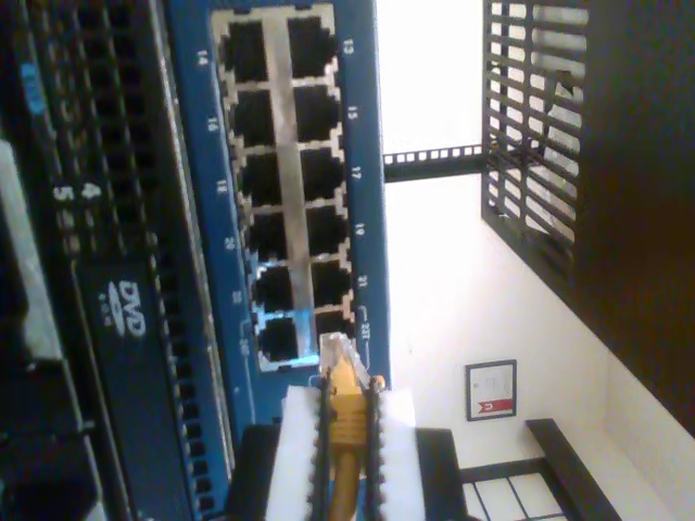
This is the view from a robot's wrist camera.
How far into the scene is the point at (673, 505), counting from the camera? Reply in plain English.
The point at (673, 505) sits about 13ft away.
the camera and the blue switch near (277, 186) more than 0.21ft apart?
Yes
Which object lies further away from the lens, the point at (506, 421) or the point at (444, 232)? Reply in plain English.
That would be the point at (506, 421).
